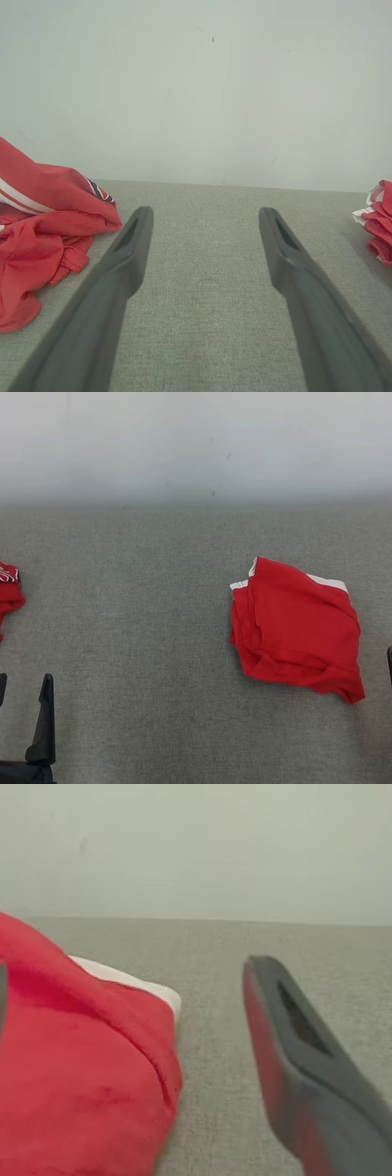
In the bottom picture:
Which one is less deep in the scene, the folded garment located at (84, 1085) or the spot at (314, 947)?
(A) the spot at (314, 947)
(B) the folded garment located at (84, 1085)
B
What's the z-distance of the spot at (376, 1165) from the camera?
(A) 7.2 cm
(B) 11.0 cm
A
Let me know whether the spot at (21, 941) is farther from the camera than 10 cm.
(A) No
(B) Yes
B
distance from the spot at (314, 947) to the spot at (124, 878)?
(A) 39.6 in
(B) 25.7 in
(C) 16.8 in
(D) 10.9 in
D
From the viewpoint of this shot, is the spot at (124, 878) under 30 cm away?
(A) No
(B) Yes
A
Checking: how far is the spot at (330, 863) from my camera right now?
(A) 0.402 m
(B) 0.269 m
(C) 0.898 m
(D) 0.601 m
D
